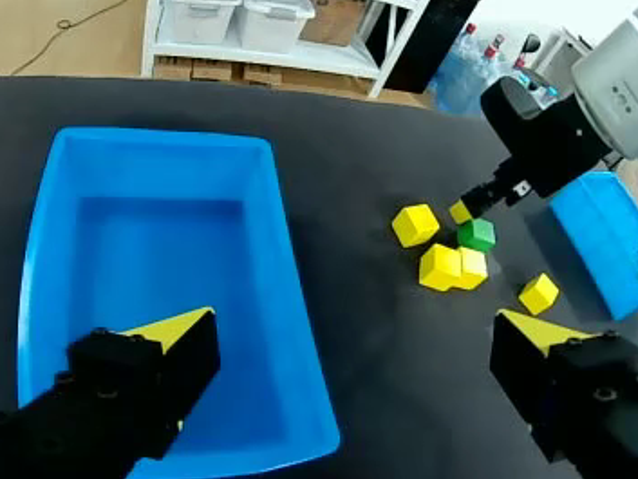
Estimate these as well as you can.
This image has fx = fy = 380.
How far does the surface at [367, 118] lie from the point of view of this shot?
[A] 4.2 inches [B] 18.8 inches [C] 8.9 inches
B
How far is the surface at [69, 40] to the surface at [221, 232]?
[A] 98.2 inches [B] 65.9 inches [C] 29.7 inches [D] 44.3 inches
B
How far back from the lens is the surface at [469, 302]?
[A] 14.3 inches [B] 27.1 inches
A
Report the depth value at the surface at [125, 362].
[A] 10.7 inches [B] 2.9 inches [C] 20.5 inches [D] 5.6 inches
B
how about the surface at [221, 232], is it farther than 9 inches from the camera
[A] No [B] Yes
B
